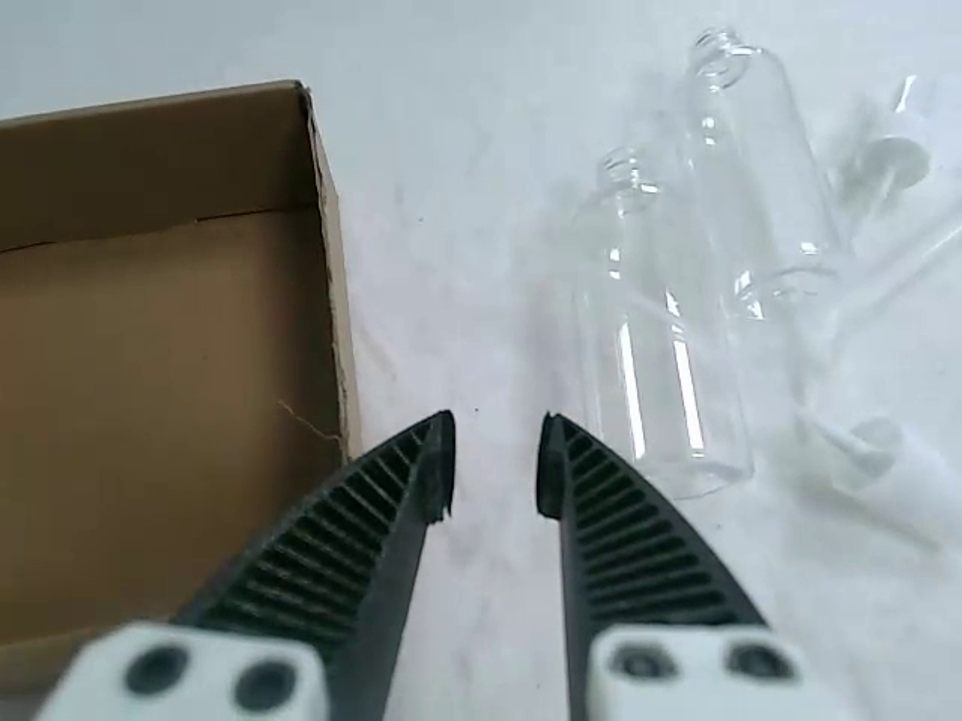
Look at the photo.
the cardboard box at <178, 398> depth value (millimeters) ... 227
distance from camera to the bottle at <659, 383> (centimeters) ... 23.2
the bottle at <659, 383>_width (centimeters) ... 5.4
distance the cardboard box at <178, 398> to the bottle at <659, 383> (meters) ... 0.162
